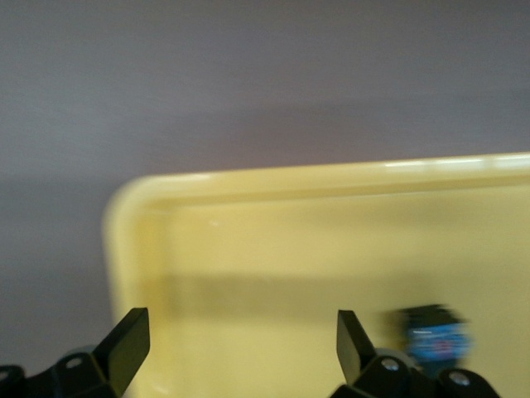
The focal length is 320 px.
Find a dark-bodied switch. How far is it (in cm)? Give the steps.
Position in the image: (436, 335)
Edges: (404, 346), (464, 333)
Size in pixels = √((464 - 404)² + (346 - 333)²) = 61 px
Physical size ≈ 3.9 cm
Depth = focal length × physical size / size in pixels = 320 × 3.9 / 61 = 20.5 cm
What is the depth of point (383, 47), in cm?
21.2
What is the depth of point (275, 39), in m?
0.212
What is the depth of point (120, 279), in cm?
20.7
